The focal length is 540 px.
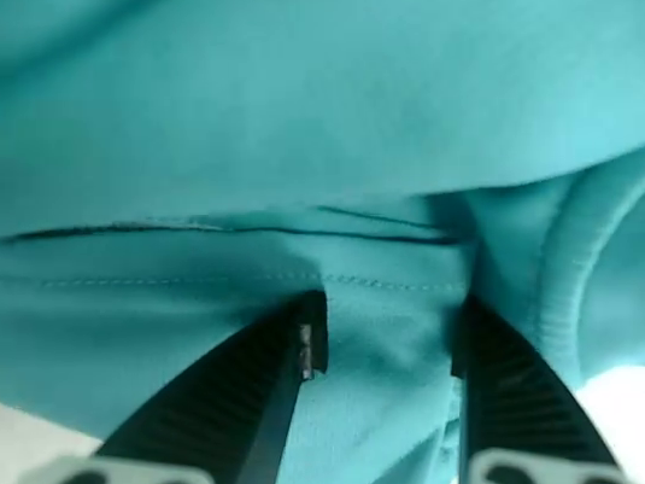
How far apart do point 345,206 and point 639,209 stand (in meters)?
0.063

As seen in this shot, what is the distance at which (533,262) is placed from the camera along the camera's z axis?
118 millimetres

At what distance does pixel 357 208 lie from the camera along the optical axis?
0.397 ft

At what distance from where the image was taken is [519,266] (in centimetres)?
11.9

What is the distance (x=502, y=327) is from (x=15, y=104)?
106mm

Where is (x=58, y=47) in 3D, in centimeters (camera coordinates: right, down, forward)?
(-5.0, -3.7, 10.6)

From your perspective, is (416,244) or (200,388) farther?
(416,244)

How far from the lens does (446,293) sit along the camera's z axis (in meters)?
0.125

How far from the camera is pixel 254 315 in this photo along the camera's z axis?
130mm

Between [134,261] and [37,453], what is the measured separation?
6.5 cm

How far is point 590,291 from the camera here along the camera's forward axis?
11.9 centimetres

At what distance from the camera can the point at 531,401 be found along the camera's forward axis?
0.301ft

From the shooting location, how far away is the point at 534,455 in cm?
8.0

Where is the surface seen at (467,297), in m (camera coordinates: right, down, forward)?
(0.034, 0.013, 0.126)

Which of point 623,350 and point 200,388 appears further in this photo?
point 623,350

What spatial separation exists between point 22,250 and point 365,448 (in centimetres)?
9.3

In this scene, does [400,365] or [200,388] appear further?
[400,365]
